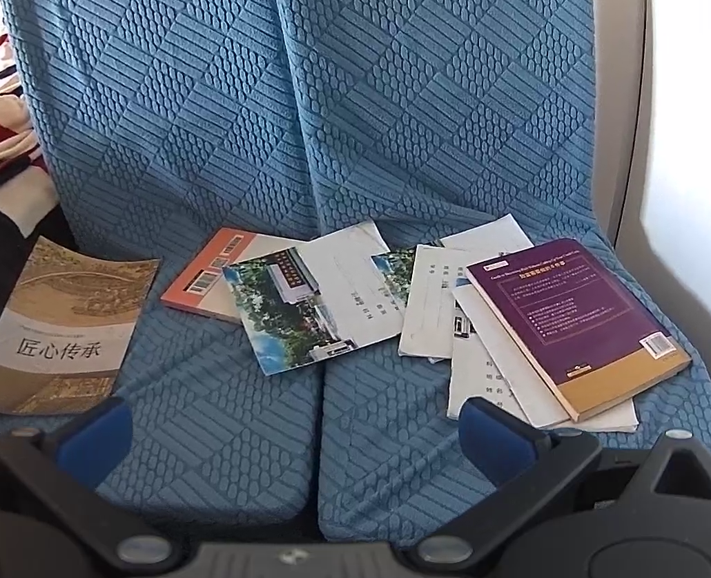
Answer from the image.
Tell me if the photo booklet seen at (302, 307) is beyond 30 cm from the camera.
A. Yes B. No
A
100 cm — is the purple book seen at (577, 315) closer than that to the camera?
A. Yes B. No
A
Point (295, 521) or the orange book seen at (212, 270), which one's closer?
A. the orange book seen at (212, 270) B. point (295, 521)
B
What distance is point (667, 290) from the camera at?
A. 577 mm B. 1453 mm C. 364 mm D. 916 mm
A
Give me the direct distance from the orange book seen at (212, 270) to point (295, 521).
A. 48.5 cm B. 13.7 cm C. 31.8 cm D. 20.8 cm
C
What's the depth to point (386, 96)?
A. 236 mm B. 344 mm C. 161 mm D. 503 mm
D
